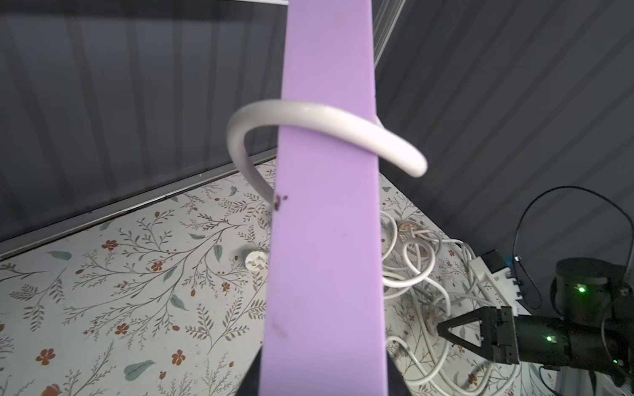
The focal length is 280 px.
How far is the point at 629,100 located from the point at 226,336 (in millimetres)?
721

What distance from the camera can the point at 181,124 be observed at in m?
0.49

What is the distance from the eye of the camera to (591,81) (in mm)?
476

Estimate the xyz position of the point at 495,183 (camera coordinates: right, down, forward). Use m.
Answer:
(0.400, -0.032, 0.629)

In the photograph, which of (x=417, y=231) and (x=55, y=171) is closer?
(x=55, y=171)

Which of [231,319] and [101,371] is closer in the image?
[101,371]

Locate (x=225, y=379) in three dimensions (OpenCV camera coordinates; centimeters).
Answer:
(-12.0, 22.4, 37.7)

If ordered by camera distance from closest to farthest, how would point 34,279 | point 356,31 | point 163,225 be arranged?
point 356,31
point 34,279
point 163,225

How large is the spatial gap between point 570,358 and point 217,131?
2.070 ft

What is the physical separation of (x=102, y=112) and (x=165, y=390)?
0.35m

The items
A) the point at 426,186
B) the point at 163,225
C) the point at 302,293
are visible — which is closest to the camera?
the point at 302,293

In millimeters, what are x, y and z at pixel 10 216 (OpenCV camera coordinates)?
(-422, 23, 397)

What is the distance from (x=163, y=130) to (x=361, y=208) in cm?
48.7

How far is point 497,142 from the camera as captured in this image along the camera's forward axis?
60.2 cm

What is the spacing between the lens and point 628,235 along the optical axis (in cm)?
50.7

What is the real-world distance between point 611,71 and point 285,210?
25.60 inches

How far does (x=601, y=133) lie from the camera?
487mm

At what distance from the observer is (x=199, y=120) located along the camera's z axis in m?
0.51

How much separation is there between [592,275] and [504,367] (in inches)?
10.79

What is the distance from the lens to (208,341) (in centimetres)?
39.9

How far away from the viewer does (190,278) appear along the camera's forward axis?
443 millimetres

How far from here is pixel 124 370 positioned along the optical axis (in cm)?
35.0

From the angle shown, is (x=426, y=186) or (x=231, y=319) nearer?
(x=231, y=319)
